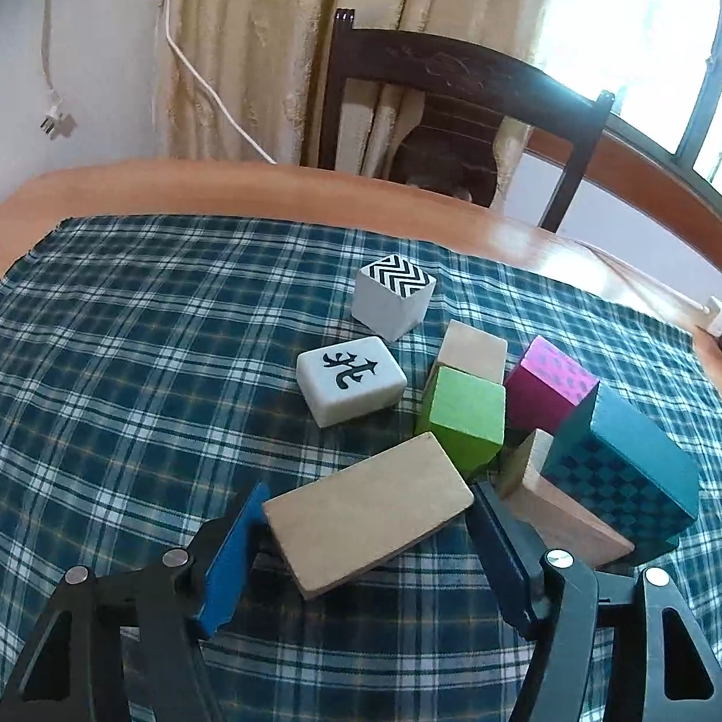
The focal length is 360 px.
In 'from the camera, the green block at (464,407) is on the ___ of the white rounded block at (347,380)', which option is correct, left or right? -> right
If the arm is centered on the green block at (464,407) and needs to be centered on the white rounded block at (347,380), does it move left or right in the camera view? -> left
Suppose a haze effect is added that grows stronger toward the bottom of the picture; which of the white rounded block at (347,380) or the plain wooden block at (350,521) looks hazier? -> the plain wooden block
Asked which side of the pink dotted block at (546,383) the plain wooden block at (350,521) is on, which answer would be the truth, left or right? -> left
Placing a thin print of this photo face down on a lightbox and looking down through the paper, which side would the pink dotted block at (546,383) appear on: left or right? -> left
